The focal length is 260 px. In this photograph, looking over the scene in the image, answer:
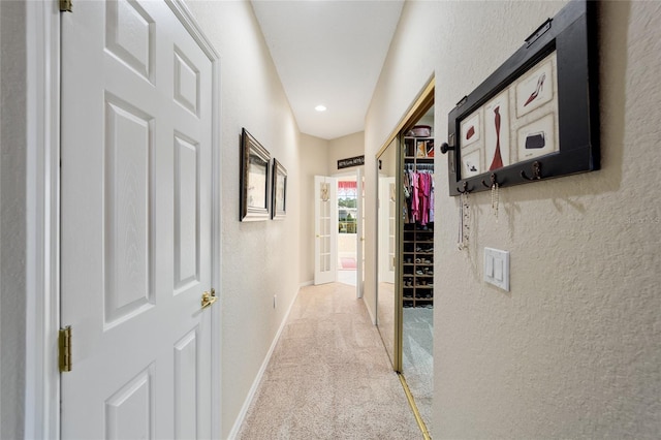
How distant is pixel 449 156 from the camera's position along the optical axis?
1075mm

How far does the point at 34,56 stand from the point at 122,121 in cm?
22

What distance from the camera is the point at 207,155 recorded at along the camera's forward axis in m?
1.22

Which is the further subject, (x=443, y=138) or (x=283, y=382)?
(x=283, y=382)

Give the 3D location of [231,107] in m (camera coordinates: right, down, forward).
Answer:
(-0.56, -0.64, 1.49)

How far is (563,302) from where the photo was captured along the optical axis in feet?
1.85

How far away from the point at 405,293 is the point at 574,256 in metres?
2.09

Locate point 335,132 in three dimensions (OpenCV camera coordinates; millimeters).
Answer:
(85, -1589, 4730)

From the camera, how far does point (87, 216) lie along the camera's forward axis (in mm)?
640

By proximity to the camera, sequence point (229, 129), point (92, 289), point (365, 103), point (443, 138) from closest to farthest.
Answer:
point (92, 289), point (443, 138), point (229, 129), point (365, 103)

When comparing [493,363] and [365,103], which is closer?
[493,363]

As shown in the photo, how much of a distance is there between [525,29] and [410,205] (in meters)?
2.06

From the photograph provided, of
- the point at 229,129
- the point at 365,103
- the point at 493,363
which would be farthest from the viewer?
the point at 365,103

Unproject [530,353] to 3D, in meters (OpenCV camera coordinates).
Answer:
(0.51, 0.34, 0.66)

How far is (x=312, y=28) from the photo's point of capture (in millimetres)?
2094

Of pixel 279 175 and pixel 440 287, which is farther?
pixel 279 175

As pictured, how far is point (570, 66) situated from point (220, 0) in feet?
5.17

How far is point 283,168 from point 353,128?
207cm

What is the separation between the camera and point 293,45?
231 cm

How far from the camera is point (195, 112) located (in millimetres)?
1122

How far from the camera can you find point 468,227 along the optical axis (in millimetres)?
962

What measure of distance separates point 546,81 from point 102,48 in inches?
42.8

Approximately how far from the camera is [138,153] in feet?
2.62
